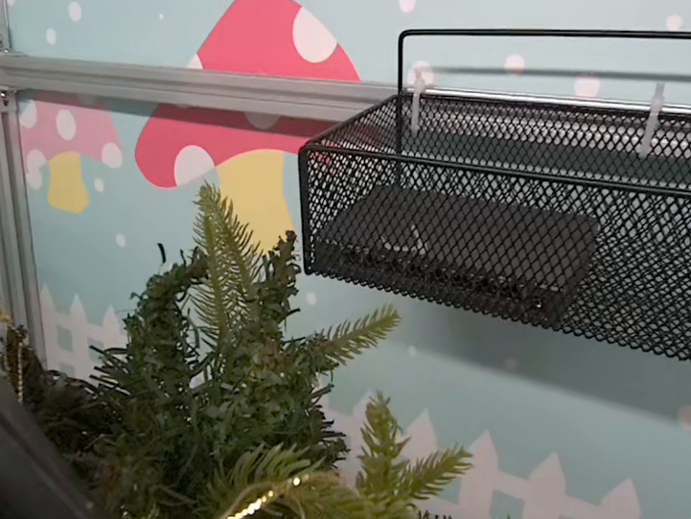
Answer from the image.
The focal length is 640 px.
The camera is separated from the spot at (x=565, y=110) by 469 mm.
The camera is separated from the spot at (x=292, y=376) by 218 mm.
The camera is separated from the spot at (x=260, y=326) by 223 mm.
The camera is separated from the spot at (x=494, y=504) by 603 mm.
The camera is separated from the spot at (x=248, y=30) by 624 mm.
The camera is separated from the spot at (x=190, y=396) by 196 mm.
